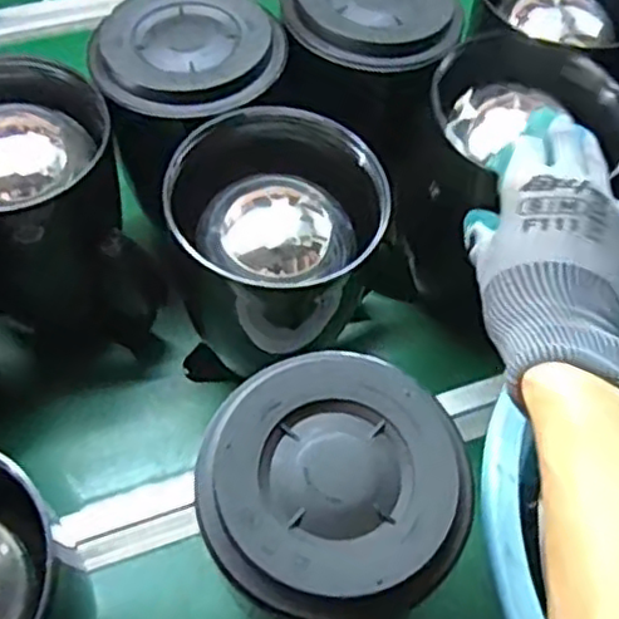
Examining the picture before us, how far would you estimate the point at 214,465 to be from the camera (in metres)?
0.348

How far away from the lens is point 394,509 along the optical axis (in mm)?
348

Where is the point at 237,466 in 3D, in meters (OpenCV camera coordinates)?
(-0.032, 0.070, 0.347)

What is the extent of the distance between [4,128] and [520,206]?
1.053 ft

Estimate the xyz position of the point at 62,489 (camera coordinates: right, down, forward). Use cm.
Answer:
(-18.6, 13.6, 58.7)

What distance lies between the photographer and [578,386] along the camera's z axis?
347 millimetres

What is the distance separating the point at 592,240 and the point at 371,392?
0.137 m

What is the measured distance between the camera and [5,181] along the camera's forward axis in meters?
0.490

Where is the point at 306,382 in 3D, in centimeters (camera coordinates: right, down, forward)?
(-0.1, 3.5, 36.9)

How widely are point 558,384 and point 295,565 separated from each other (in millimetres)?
142

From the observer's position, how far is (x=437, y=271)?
624 millimetres

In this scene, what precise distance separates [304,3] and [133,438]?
1.118 feet

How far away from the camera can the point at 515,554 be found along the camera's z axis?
0.401 meters

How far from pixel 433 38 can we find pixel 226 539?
36.9 cm

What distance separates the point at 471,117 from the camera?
1.683 feet

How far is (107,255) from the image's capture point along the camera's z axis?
1.801 ft

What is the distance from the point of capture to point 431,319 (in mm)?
639
